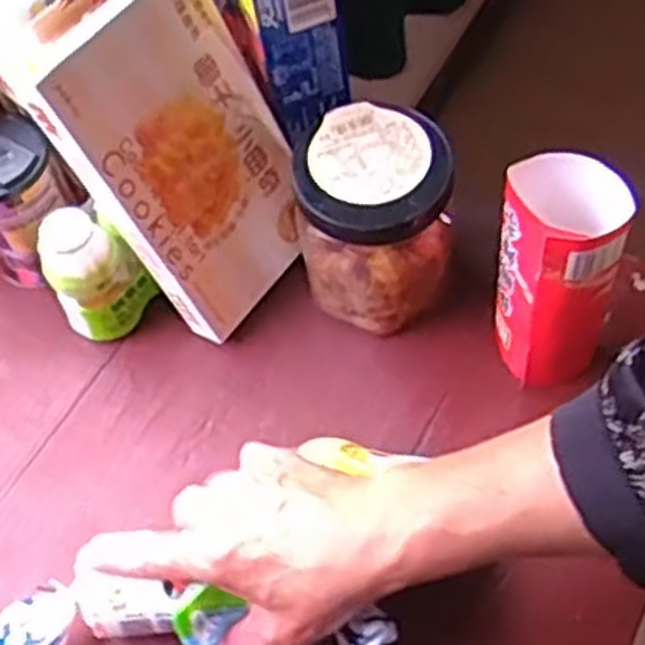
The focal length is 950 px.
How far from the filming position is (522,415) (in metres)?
0.567

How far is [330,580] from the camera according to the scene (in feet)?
1.395

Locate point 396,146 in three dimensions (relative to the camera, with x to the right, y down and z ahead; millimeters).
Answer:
(42, -99, 527)

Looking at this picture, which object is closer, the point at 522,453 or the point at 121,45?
the point at 522,453

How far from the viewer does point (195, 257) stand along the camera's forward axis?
21.96 inches

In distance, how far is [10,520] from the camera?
55.6 centimetres

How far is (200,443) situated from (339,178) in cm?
17.7

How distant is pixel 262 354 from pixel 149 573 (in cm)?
16.6

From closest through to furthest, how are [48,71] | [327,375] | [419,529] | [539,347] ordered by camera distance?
1. [419,529]
2. [48,71]
3. [539,347]
4. [327,375]

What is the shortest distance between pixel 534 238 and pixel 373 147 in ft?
0.382

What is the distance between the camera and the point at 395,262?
54.0 cm

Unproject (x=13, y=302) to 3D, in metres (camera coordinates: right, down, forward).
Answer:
(-0.202, -0.014, 0.636)

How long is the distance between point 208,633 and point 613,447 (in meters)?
0.222

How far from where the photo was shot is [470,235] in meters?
0.612

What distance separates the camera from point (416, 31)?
97.7 cm

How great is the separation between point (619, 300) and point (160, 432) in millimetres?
299

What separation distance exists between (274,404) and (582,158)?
0.232 metres

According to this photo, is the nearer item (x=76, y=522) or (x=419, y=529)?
(x=419, y=529)

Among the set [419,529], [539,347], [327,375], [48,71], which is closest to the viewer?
[419,529]

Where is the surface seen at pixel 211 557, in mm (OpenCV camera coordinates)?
(-51, 108, 445)

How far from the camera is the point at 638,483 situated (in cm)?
38.4

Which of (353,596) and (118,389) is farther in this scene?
(118,389)

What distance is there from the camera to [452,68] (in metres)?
1.745
